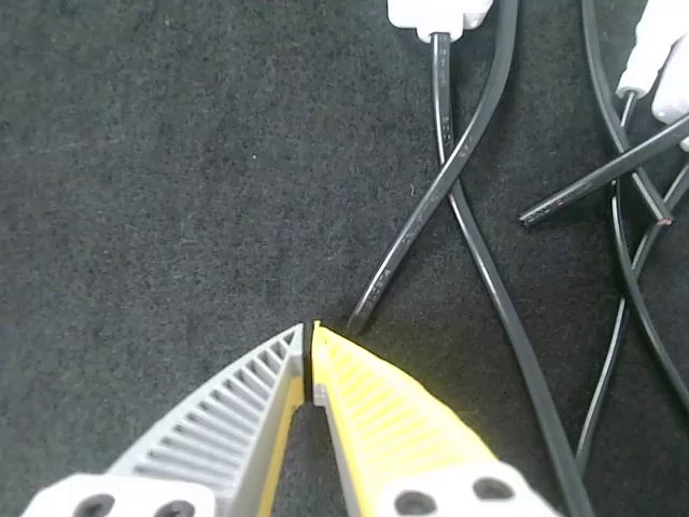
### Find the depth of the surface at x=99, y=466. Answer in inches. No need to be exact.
Depth: 5 in.

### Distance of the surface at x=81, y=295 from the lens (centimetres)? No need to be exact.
Somewhere near 14 cm.

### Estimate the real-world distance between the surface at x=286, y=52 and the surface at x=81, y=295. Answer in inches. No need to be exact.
That's roughly 4 in.

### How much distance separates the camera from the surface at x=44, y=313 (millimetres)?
It's about 140 mm away.

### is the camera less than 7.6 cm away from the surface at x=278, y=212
no

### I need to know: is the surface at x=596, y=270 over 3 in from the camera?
yes

